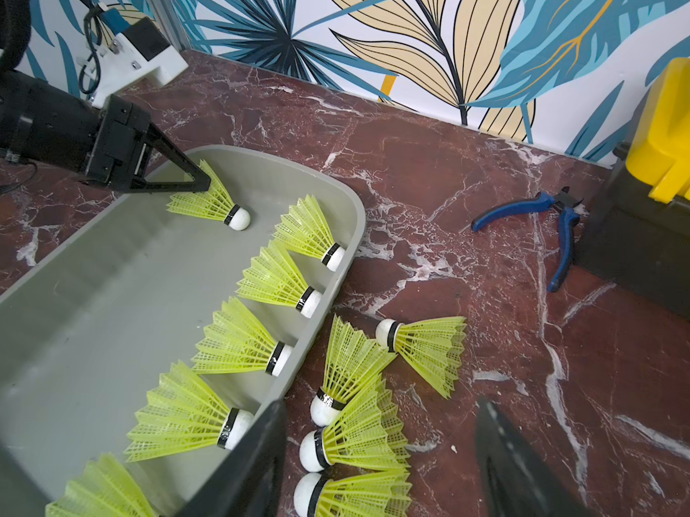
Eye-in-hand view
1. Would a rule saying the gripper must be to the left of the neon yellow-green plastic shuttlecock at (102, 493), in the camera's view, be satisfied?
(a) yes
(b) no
b
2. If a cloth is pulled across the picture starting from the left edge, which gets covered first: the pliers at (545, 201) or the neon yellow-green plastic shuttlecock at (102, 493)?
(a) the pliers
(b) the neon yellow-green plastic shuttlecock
b
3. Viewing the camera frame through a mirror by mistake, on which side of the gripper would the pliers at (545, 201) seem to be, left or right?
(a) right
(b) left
b
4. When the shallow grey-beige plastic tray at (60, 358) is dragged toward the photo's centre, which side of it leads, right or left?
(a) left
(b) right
b
